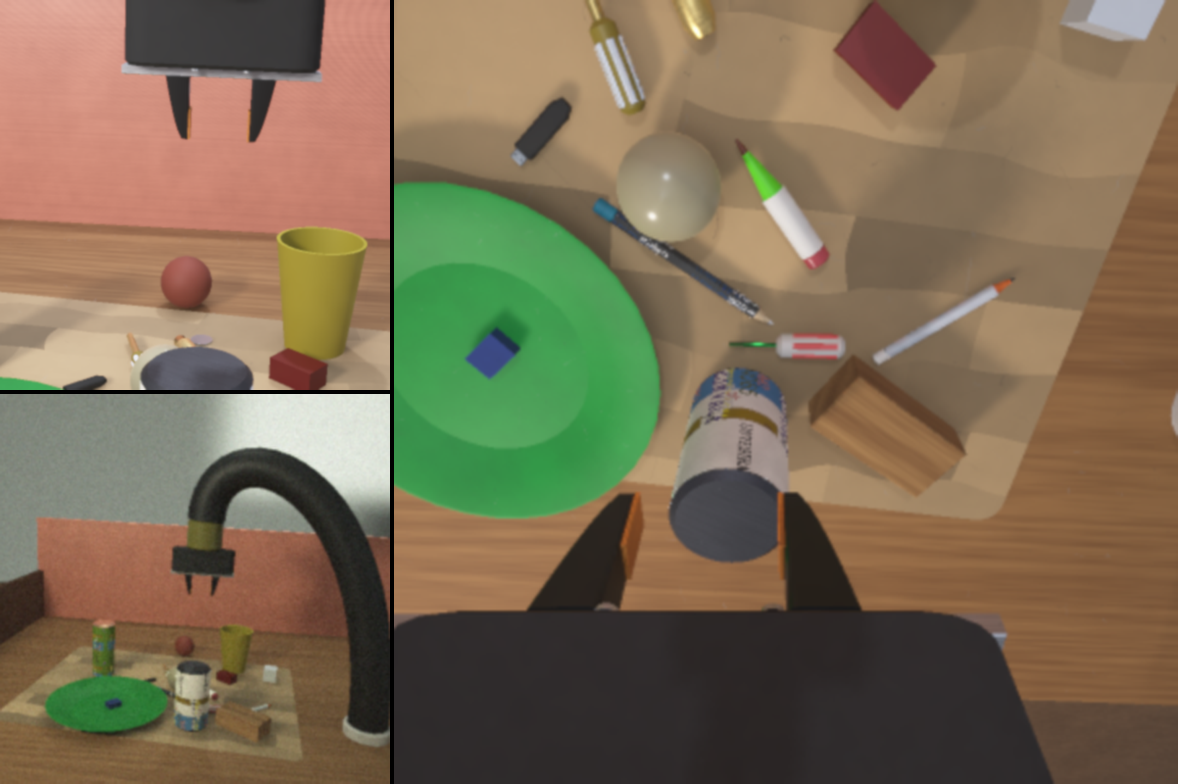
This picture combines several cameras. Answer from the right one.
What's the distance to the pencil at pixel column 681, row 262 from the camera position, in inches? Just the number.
14.6
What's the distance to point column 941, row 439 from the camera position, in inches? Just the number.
16.1
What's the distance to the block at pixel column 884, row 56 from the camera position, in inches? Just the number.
12.1
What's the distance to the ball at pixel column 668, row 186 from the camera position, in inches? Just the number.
11.9
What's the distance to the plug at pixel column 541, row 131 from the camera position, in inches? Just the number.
13.1
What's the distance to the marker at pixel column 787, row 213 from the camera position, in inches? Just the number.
13.8
